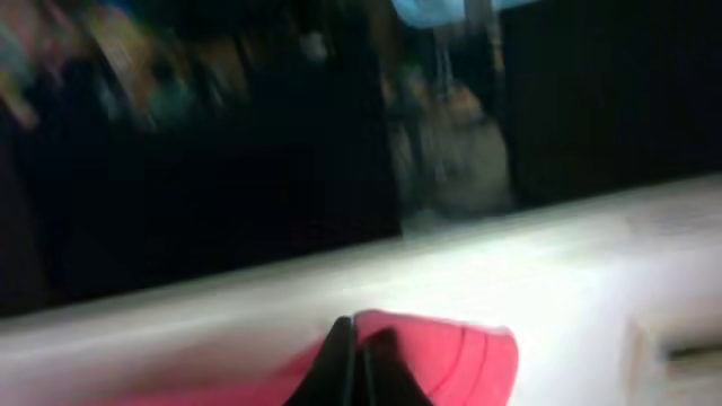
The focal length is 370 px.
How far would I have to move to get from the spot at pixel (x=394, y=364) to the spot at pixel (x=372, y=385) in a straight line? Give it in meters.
0.007 meters
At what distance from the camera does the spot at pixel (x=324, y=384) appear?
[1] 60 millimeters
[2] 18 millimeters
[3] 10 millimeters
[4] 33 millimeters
[1]
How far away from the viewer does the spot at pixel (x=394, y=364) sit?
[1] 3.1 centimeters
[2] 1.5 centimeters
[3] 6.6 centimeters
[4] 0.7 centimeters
[3]
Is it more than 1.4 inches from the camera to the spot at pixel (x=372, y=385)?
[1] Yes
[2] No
[1]
